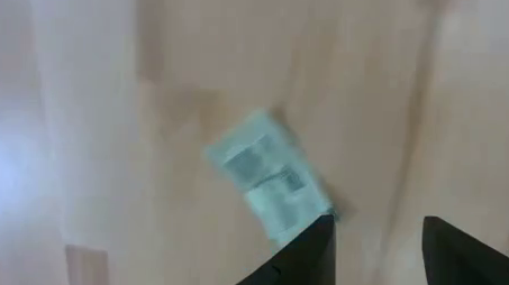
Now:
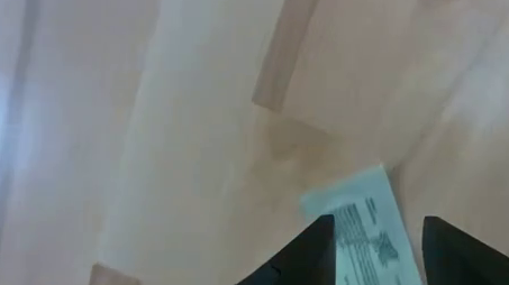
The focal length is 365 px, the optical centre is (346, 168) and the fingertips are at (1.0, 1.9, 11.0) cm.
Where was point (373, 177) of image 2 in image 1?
[260, 119]
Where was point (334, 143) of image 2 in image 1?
[218, 96]
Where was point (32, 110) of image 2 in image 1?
out of view
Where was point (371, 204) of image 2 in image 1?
[266, 142]
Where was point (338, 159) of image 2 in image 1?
[227, 111]
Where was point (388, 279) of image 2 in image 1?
[298, 206]
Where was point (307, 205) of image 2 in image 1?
[213, 157]
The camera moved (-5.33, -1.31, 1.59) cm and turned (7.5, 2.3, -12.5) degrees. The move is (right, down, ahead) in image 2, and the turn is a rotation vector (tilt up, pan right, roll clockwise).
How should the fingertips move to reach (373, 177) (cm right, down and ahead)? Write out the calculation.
Same point in image 1: (260, 119)
Lens distortion: small
Corrected for the turn = (260, 119) rotated by (-7.5, -2.3, 12.5) degrees = (253, 148)
Parallax in x = 253 - 373 = -120 px
Pixels from centre = 253 - 346 = -93 px
Depth = (focal length · move right - pixels from centre · move ahead) / parallax = (365 · (-5.33) - (-93) · 1.59) / (-120) = (-1945.45 - (-147.87)) / (-120) = -1797.58 / (-120) = 15.0 cm
Right of the camera = (x - centre x) · depth / focal length = (373 - 346) · 15.0 / 365 = 1.1 cm
Down from the camera = (y - centre y) · depth / focal length = (177 - 168) · 15.0 / 365 = 0.4 cm
Offset = (right, down, depth) - fingertips = (1.1, 0.4, 15.0) - (1.0, 1.9, 11.0) = (0.1, -1.5, 4.0) cm
If I closed now, would that point be between the fingertips? no
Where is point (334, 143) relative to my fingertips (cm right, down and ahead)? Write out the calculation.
Same point in image 1: (218, 96)
Lens distortion: small
Corrected for the turn = (218, 96) rotated by (-7.5, -2.3, 12.5) degrees = (218, 116)
Parallax in x = 218 - 334 = -116 px
Pixels from centre = 218 - 346 = -128 px
Depth = (focal length · move right - pixels from centre · move ahead) / parallax = (365 · (-5.33) - (-128) · 1.59) / (-116) = (-1945.45 - (-203.52)) / (-116) = -1741.93 / (-116) = 15.0 cm
Right of the camera = (x - centre x) · depth / focal length = (334 - 346) · 15.0 / 365 = -0.5 cm
Down from the camera = (y - centre y) · depth / focal length = (143 - 168) · 15.0 / 365 = -1.0 cm
Offset = (right, down, depth) - fingertips = (-0.5, -1.0, 15.0) - (1.0, 1.9, 11.0) = (-1.5, -2.9, 4.0) cm
If I closed now, would that point be between the fingertips? no
